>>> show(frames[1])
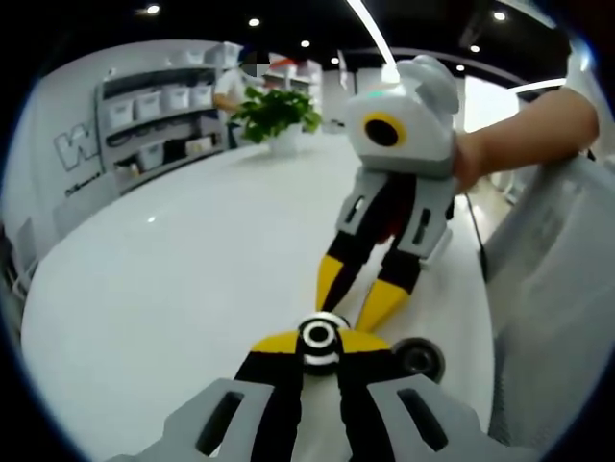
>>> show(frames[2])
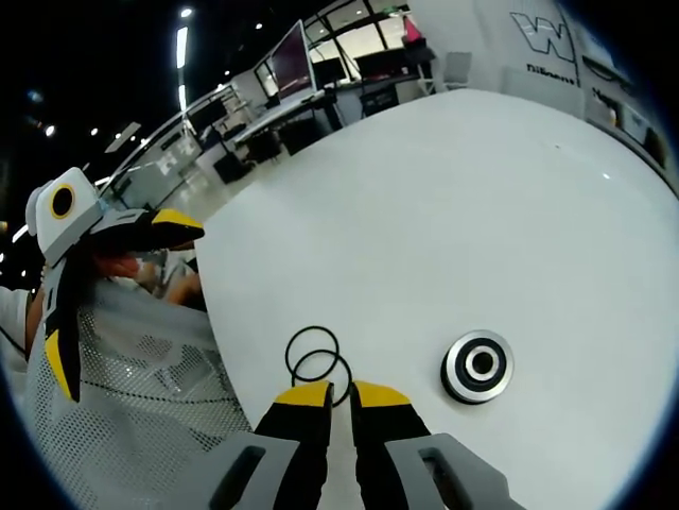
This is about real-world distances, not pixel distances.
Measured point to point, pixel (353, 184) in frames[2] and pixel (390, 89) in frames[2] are 1.886 metres apart.
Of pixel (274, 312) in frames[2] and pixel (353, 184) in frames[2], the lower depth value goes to pixel (274, 312) in frames[2].
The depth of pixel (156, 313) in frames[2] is 0.186 metres.
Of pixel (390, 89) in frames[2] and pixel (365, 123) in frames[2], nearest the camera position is pixel (365, 123) in frames[2].
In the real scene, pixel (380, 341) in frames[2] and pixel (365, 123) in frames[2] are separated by 0.529 metres, point to point.
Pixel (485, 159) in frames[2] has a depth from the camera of 0.242 metres.
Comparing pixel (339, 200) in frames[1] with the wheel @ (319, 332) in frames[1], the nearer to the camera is the wheel @ (319, 332) in frames[1].
